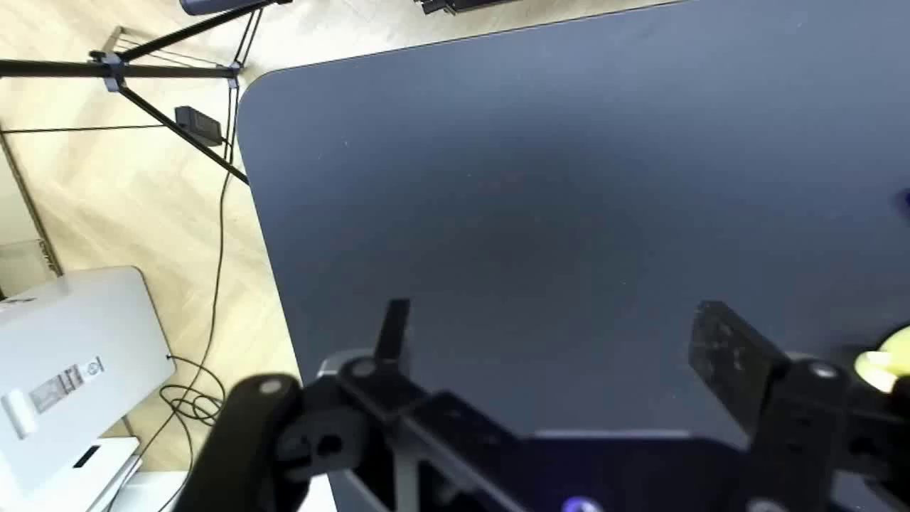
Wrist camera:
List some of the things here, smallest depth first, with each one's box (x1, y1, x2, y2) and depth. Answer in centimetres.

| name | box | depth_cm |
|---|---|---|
| black tripod | [0, 0, 291, 184] | 99.3 |
| black power adapter | [175, 106, 224, 146] | 128.4 |
| black cable | [133, 85, 240, 512] | 167.2 |

